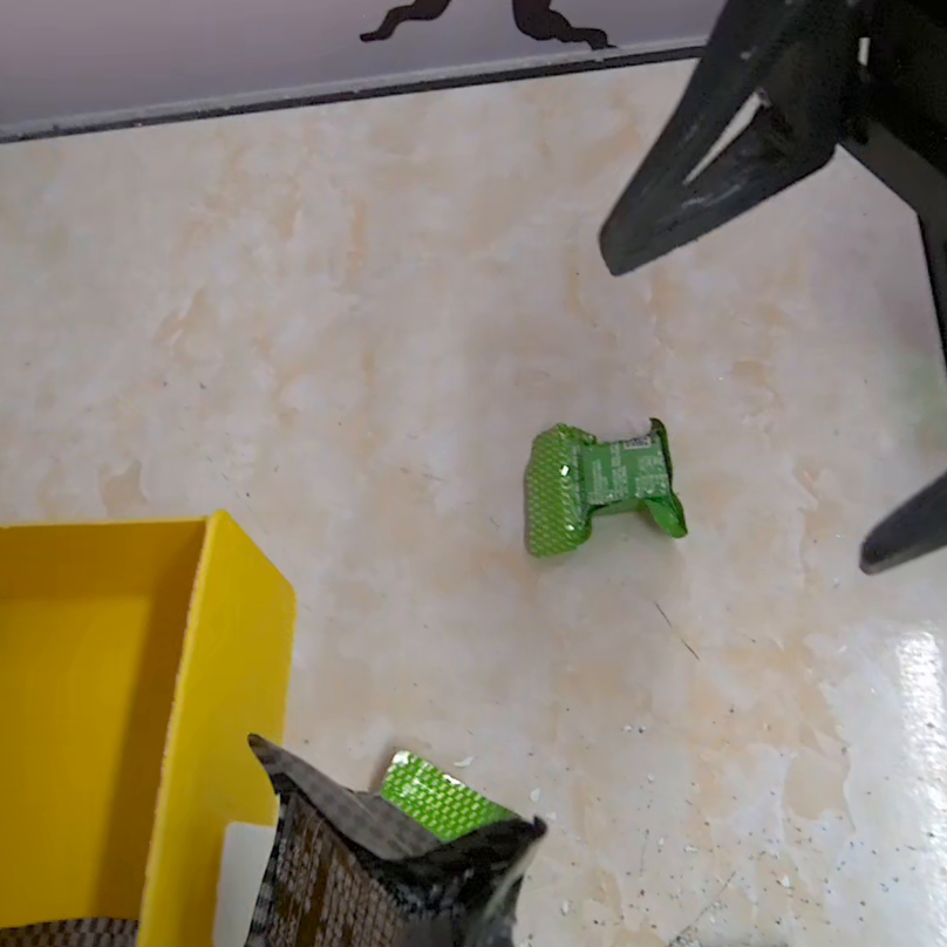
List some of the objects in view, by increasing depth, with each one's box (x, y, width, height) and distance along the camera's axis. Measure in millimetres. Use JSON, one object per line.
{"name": "green candy wrapper", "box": [380, 751, 136, 92], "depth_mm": 369}
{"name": "green candy wrapper", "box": [525, 418, 162, 139], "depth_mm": 415}

